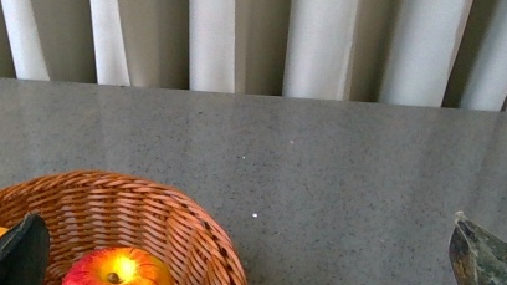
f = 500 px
1. How far is the wicker basket at x=91, y=208 displaced sideways from the gripper fingers? Use a full sentence.
Laterally, the wicker basket at x=91, y=208 lies away from the gripper tips by 9.7 cm to the left.
